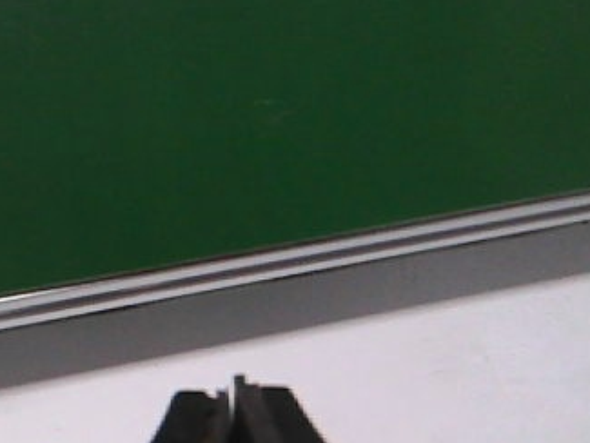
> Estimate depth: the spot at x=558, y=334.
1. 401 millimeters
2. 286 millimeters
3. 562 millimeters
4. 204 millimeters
1. 401 millimeters
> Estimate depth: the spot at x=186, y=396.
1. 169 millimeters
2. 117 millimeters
2. 117 millimeters
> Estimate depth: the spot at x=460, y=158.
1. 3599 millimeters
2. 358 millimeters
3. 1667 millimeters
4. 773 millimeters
2. 358 millimeters
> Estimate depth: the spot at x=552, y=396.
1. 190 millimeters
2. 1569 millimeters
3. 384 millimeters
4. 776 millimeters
3. 384 millimeters
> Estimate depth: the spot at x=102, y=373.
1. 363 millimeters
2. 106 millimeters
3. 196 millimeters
1. 363 millimeters
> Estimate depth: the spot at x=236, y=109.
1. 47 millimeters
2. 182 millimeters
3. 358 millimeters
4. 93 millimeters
3. 358 millimeters
